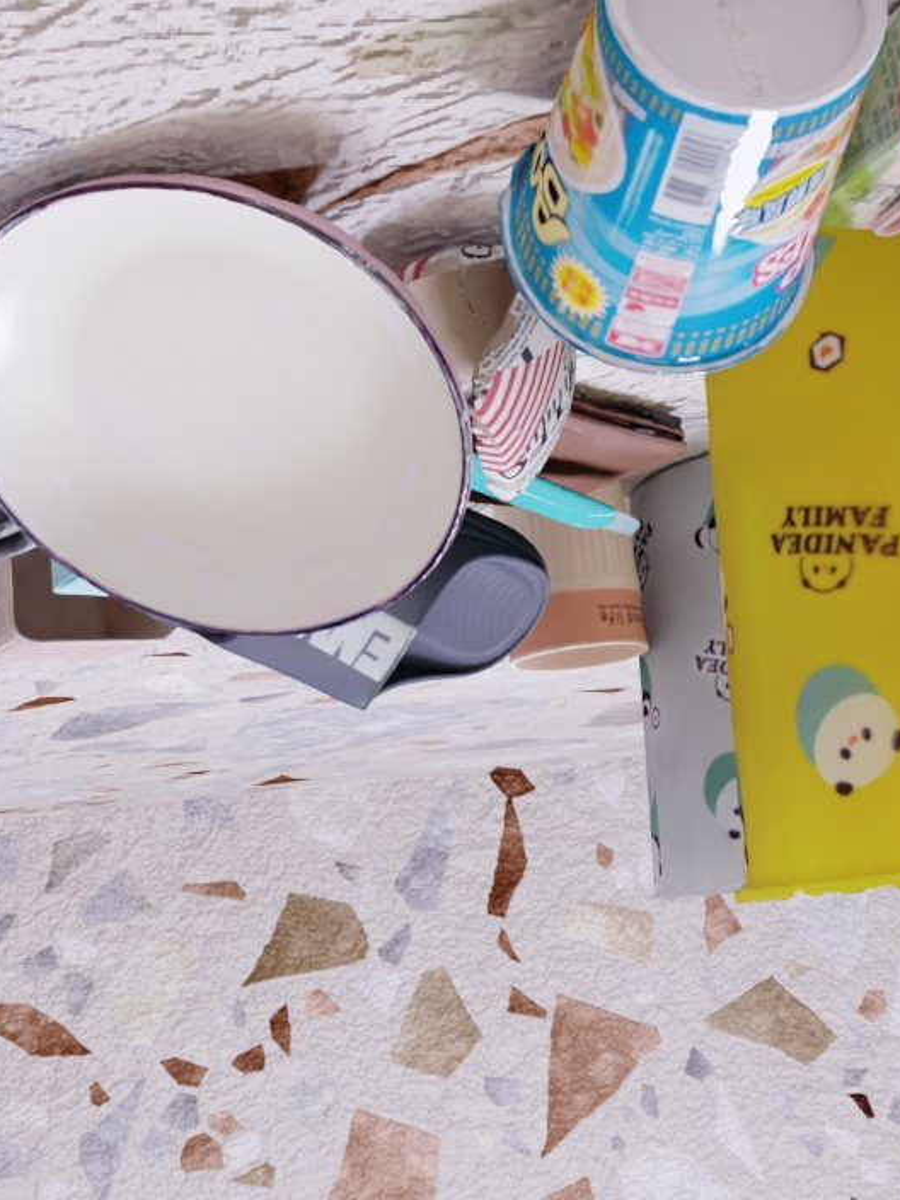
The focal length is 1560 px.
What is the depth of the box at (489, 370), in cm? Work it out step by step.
Edge pixels: (442, 249), (535, 479)
True span ≈ 10.1 cm
Span in pixels = √((535 - 442)² + (479 - 249)²) = 248 px
Depth = focal length · true span / span in pixels = 1560 · 10.1 / 248 = 63.5 cm
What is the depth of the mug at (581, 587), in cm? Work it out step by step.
Edge pixels: (587, 491), (610, 664)
True span ≈ 10.5 cm
Span in pixels = √((610 - 587)² + (664 - 491)²) = 175 px
Depth = focal length · true span / span in pixels = 1560 · 10.5 / 175 = 93.6 cm
